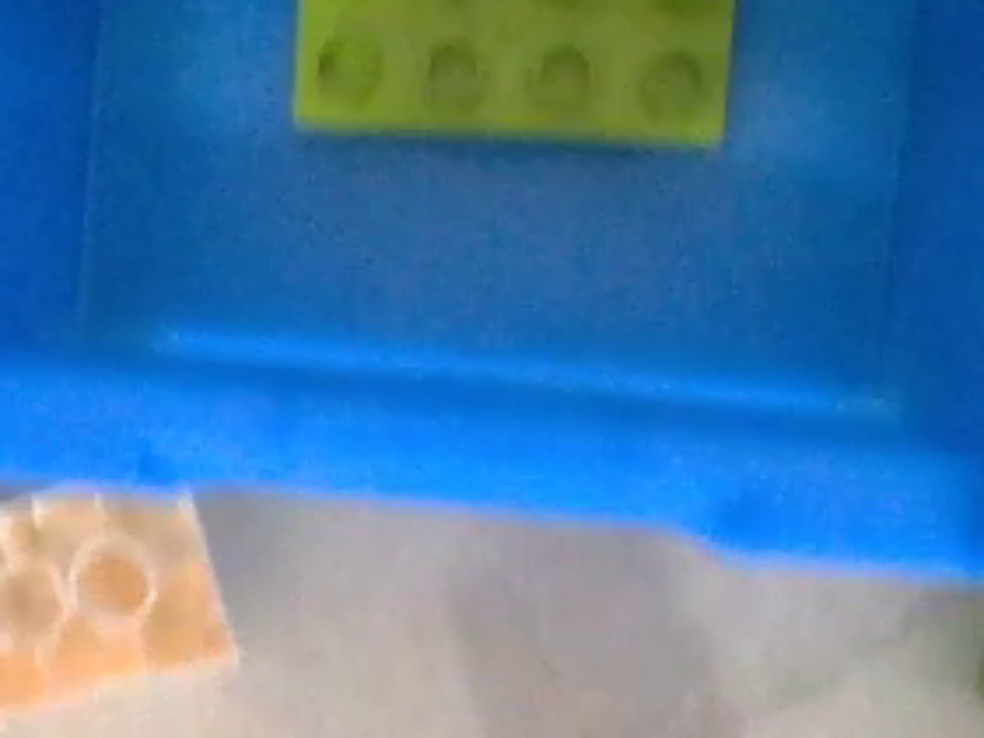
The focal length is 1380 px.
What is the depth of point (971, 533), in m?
0.160
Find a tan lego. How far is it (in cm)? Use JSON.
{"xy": [8, 620], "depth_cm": 21.1}
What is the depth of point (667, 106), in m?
0.201
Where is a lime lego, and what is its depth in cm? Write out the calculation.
Location: (516, 29)
Opposite edges: (297, 14), (731, 33)
Apparent size = √((731 - 297)² + (33 - 14)²) = 434 px
Actual size ≈ 6.4 cm
Distance = focal length × actual size / apparent size = 1380 × 6.4 / 434 = 20.4 cm
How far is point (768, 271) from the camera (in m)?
0.211
